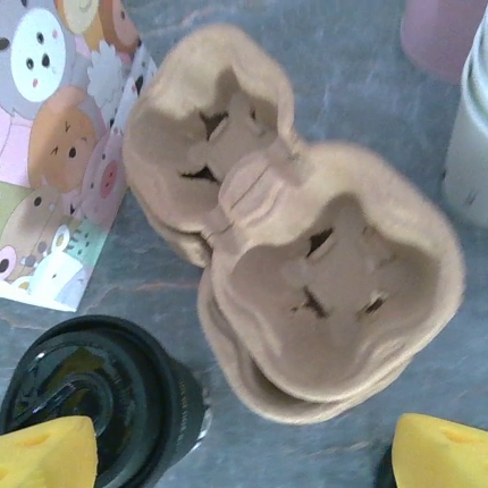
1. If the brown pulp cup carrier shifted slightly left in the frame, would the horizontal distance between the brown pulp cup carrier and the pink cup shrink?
No
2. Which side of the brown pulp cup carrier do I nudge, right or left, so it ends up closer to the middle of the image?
Right
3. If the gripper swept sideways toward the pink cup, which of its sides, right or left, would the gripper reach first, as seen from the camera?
Left
